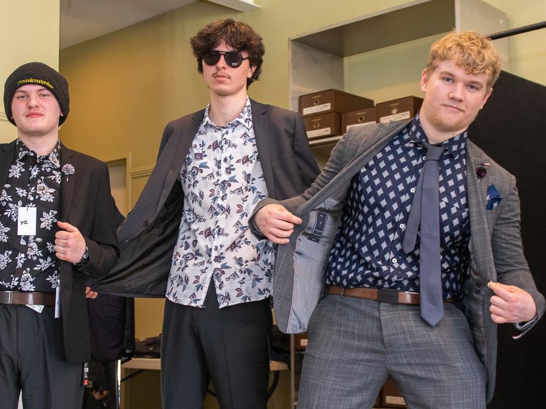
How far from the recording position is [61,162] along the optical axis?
2.70m

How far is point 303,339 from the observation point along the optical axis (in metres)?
4.38

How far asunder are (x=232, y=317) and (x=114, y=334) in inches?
49.1

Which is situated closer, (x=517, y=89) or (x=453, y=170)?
(x=453, y=170)

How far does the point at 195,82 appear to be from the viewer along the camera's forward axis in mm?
6140

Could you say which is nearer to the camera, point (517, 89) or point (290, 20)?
point (517, 89)

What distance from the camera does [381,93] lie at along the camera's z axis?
4.94 meters

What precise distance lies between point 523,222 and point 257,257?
1.13 metres

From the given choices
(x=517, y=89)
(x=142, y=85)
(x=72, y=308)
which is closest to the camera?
(x=72, y=308)

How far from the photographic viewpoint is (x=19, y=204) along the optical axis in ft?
8.40

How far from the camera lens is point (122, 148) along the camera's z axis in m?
6.75

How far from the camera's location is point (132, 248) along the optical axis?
111 inches

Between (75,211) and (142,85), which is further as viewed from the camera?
(142,85)

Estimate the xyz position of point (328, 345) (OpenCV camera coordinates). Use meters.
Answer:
(0.15, 0.39, 2.15)

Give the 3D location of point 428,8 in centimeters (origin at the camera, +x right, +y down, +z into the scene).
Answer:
(84, -107, 421)

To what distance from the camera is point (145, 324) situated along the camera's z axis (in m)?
6.32

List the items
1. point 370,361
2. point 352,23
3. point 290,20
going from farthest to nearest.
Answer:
point 290,20 > point 352,23 > point 370,361

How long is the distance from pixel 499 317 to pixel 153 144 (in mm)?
4757

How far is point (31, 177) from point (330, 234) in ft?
3.48

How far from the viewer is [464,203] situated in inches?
86.1

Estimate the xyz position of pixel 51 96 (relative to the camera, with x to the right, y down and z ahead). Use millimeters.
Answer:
(-782, -381, 2689)

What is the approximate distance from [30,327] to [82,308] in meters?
0.18

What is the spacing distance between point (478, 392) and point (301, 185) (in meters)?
0.95
